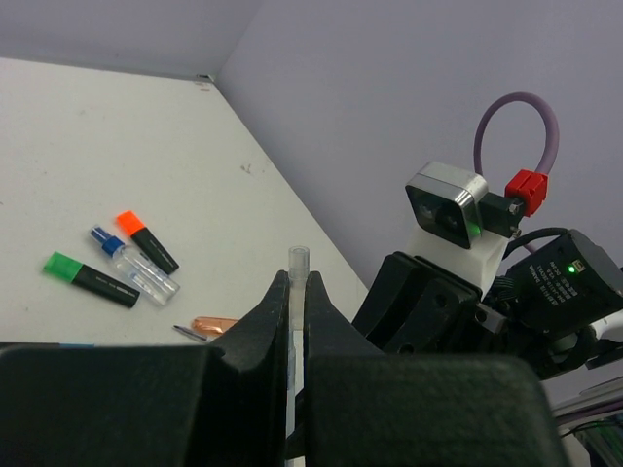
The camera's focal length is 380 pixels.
closer one (the orange-capped highlighter at 148,241, the green-capped highlighter at 88,278): green-capped highlighter
the blue-capped bottle at 137,268 depth estimate (cm): 47.3
the spot at 472,245 or the spot at 104,301 in front: spot at 472,245
the spot at 19,204 distance to camera (cm): 44.7
extra camera distance the spot at 383,154 compared to the spot at 113,329 (cm): 34.6
Distance (the blue-capped bottle at 137,268, the spot at 16,30) (cm): 43.3
foreground pick, the spot at 16,30 vs the spot at 403,52: spot at 16,30
Euclidean distance the green-capped highlighter at 88,278 to the spot at 403,52 (cm): 65.0
